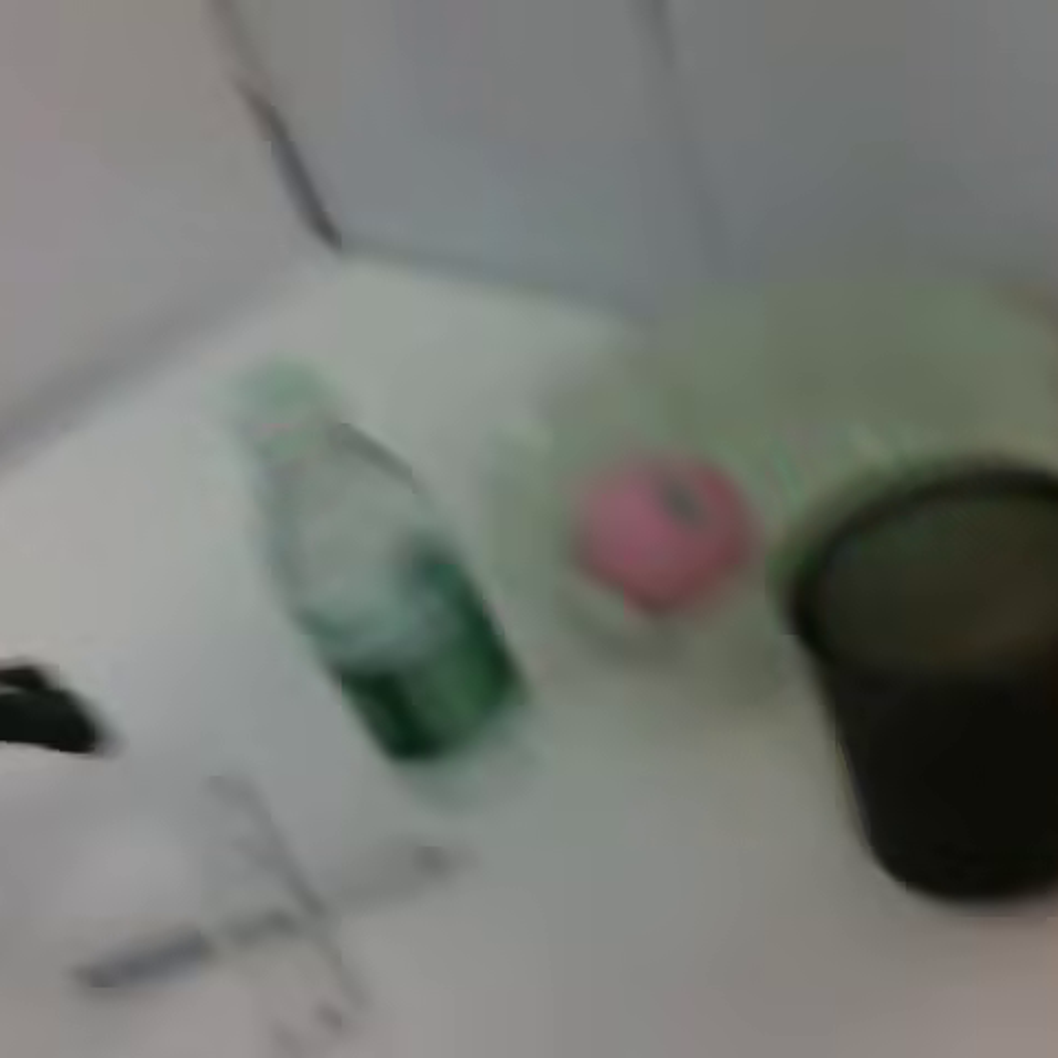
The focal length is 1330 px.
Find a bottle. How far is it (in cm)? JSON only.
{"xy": [373, 578], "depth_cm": 41.3}
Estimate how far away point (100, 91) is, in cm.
84.4
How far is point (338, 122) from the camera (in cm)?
84.9
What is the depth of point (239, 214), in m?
0.922
